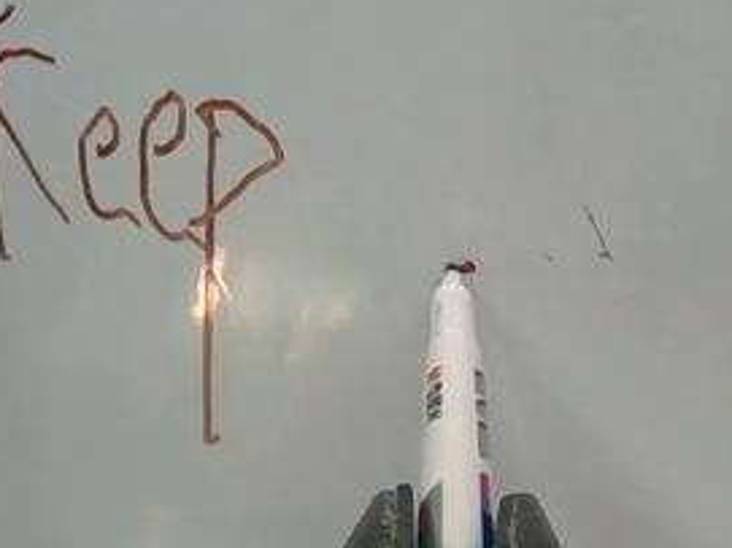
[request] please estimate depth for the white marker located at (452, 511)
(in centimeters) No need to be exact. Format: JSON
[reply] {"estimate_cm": 14}
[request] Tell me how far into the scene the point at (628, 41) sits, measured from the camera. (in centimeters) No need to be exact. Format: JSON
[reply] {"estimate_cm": 18}
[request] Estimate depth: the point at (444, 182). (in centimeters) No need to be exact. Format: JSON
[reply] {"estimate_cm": 21}
